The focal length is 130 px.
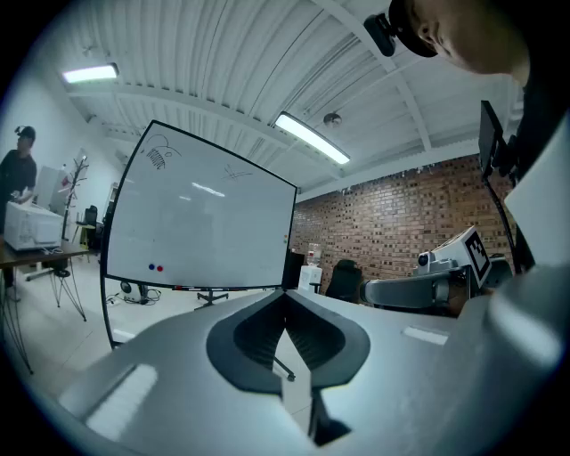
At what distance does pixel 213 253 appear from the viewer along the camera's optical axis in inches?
29.44

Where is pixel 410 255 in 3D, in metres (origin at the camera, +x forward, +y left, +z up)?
(1.390, -1.644, -0.379)

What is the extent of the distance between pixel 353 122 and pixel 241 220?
1969mm

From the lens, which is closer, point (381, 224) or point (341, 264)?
point (381, 224)

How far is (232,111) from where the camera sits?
1524 mm

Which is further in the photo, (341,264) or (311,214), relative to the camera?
(311,214)

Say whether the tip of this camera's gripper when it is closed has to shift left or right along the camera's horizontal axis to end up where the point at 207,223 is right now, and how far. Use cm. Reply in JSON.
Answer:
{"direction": "left", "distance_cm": 46.7}

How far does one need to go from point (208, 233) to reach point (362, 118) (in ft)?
7.232

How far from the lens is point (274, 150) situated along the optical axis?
240.6cm

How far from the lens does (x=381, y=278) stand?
1.642 meters

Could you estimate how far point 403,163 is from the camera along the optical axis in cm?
159.9

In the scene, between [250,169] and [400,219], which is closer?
[250,169]

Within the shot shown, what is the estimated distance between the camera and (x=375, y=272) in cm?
174.4

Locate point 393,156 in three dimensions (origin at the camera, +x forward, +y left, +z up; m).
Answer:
(1.762, -1.808, 1.186)

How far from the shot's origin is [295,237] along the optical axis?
3.620 metres

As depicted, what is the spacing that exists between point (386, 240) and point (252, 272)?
6.240 ft

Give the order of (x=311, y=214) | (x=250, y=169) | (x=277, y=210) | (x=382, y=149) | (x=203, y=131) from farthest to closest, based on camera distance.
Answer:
(x=311, y=214) → (x=203, y=131) → (x=382, y=149) → (x=277, y=210) → (x=250, y=169)

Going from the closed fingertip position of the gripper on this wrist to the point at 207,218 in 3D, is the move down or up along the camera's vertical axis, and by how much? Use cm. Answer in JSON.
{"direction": "up", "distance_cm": 10.0}

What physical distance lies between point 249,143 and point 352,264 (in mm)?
2790

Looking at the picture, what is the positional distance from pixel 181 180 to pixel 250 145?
2170 millimetres

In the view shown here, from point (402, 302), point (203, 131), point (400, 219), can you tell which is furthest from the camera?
point (203, 131)

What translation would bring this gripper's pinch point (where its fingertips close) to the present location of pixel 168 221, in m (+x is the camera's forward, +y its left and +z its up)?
(0.478, 0.633, 0.082)

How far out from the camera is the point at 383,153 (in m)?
1.878

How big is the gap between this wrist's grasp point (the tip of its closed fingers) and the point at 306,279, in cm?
250.6

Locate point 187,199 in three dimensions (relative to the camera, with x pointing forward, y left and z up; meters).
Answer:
(0.653, 0.553, 0.155)

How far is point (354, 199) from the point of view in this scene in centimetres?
232.5

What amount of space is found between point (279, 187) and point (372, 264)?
1.798 metres
